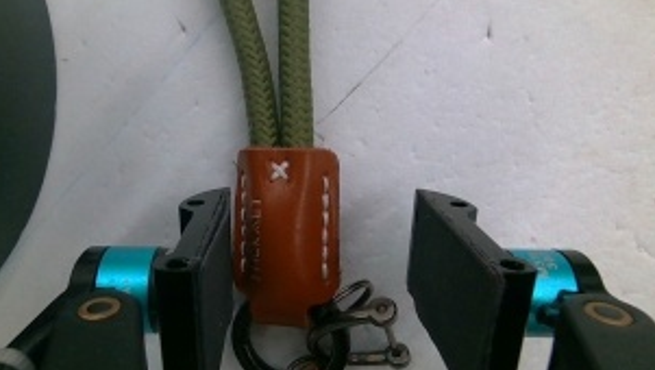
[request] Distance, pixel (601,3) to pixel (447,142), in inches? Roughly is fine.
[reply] roughly 2 in
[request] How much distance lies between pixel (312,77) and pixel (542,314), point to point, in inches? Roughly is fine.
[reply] roughly 3 in
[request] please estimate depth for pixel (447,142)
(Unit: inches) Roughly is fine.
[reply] roughly 5 in
